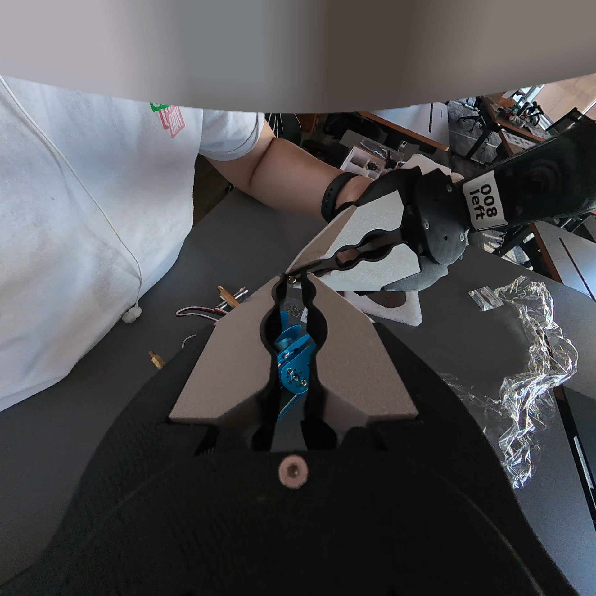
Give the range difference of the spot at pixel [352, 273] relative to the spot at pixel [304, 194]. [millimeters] -205
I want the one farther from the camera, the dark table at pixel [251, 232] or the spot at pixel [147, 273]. dark table at pixel [251, 232]
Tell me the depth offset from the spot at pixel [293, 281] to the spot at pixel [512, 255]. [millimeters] 2586
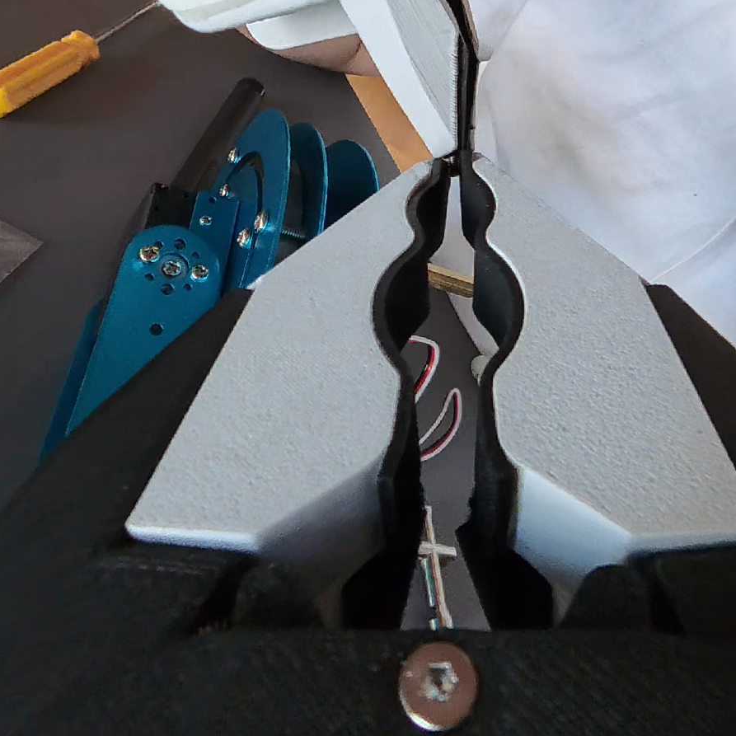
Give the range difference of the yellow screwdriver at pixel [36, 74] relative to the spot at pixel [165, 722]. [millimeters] 235
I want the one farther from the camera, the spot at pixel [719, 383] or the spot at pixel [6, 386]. spot at pixel [6, 386]
